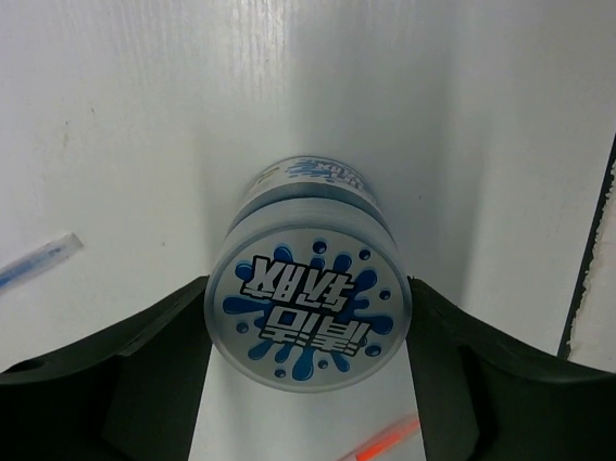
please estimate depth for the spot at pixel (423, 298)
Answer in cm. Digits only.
11.9

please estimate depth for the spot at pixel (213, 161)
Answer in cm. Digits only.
18.0

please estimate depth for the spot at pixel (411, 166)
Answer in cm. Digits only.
18.1

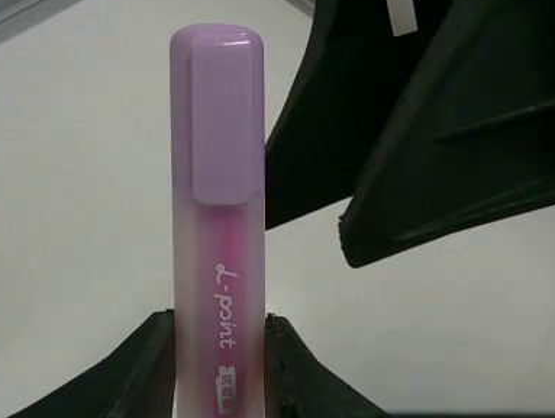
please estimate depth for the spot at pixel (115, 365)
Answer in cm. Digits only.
10.2

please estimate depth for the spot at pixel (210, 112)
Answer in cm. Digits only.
13.9

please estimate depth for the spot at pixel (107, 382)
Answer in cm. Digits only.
9.2

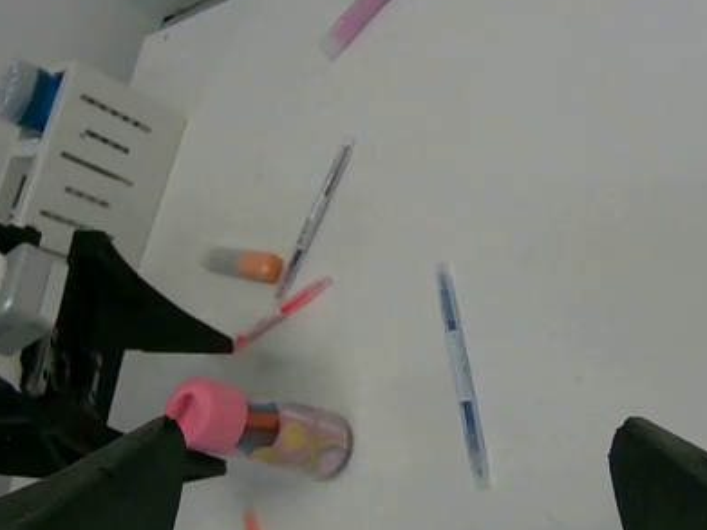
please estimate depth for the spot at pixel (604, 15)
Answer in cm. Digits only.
45.3

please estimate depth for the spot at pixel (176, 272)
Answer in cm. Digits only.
74.0

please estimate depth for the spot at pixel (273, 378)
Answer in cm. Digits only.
57.2

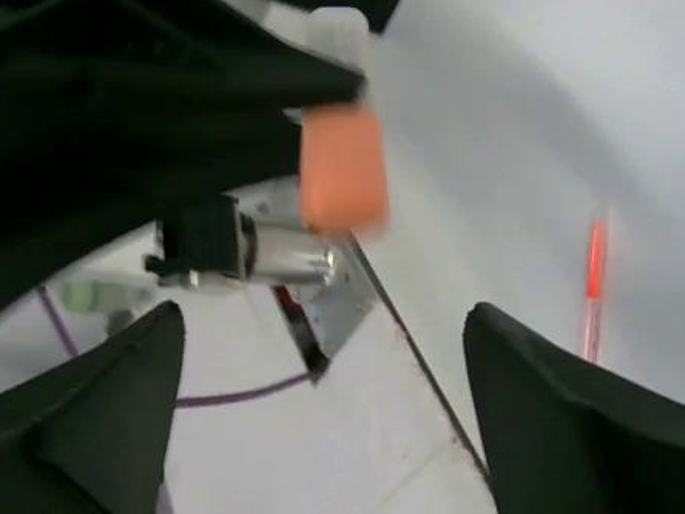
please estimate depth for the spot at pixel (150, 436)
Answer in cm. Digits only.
12.1

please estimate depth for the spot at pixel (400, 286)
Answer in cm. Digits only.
49.7

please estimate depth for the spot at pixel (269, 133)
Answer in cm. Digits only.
16.7

